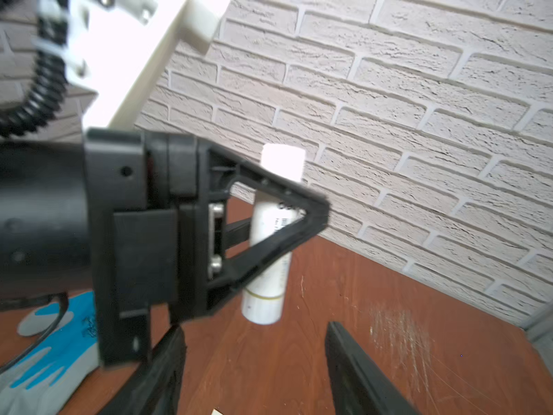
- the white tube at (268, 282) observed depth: 5 in
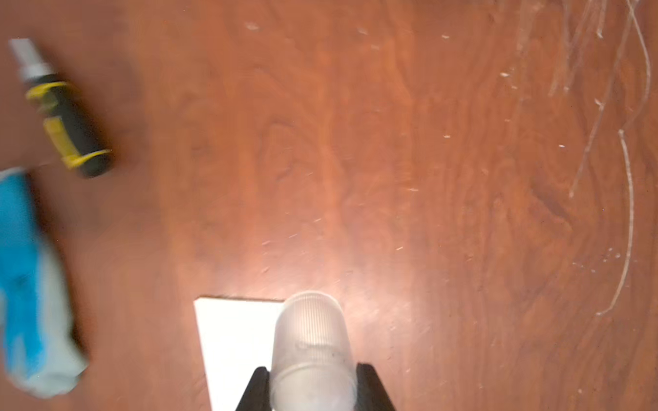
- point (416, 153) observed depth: 9 in
